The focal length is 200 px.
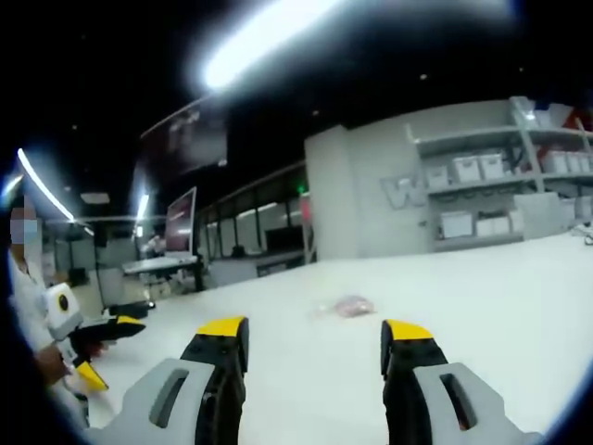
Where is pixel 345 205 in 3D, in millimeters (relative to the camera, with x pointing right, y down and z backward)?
(498, -374, -2761)

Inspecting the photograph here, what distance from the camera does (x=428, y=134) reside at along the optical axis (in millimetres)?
2220

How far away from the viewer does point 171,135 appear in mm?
606

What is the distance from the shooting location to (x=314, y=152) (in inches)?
118.49

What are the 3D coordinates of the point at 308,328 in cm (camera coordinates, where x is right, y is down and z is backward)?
(-0.4, 17.1, -31.8)

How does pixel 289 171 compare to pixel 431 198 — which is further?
pixel 289 171

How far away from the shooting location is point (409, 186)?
2458 millimetres

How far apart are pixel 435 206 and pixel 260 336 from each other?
2674mm

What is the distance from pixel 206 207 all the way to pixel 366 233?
4218 millimetres

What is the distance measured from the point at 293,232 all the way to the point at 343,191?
1047mm

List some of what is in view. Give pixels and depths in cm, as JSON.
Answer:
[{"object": "bag", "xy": [350, 305], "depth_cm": 35.7}]

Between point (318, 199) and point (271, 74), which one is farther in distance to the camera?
point (318, 199)

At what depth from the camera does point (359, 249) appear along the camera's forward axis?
2691 millimetres

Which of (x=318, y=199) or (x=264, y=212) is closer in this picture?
(x=318, y=199)

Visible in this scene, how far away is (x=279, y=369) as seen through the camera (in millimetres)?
199

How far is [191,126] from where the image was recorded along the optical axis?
590 millimetres

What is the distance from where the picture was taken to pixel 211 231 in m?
4.727

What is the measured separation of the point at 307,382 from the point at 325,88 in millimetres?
2897
